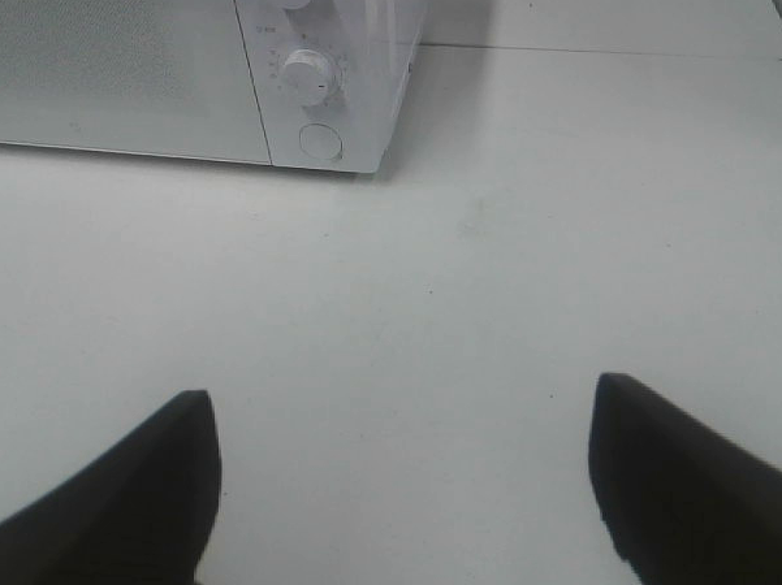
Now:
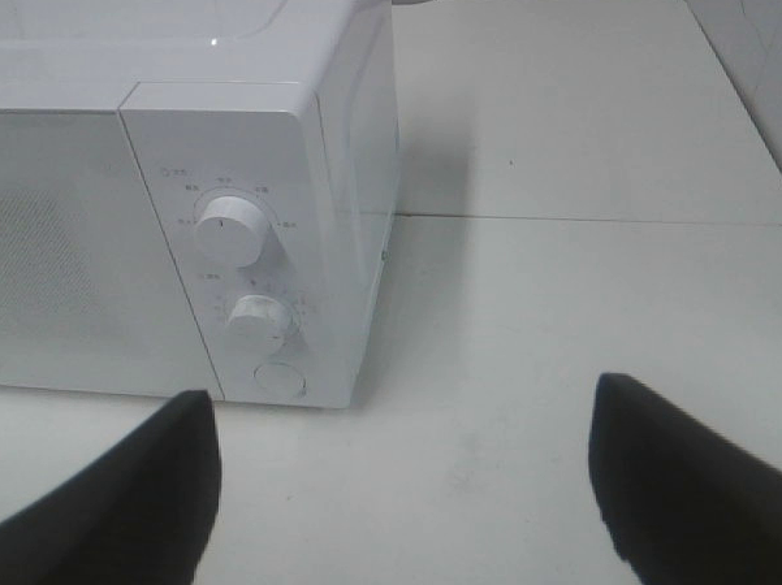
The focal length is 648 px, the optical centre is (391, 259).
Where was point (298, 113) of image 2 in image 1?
out of view
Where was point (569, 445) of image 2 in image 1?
[563, 207]
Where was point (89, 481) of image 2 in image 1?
on the gripper
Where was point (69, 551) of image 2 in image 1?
on the gripper
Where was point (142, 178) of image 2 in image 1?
out of view
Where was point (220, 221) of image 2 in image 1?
out of view
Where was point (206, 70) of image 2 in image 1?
out of view
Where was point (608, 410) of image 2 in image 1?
on the gripper
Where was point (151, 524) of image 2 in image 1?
on the gripper
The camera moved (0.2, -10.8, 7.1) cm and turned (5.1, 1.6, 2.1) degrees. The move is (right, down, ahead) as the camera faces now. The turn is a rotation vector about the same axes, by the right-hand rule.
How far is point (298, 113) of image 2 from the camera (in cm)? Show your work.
Match in image 1: out of view, so can't triangulate
Estimated depth: about 27.3 cm
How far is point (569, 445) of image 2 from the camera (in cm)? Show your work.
Match in image 1: (563, 207)
Lens distortion: small
Corrected for the turn = (563, 207) rotated by (-5.1, -1.6, -2.1) degrees = (542, 259)
Parallax in y = 259 - 445 = -186 px
Pixels from centre = 259 - 259 = 0 px
Depth = (focal length * move down - pixels from centre * move ahead) / parallax = (648 * (-10.8) - 0 * 7.1) / (-186) = (-6998.4 - 0) / (-186) = -6998.4 / (-186) = 37.6 cm
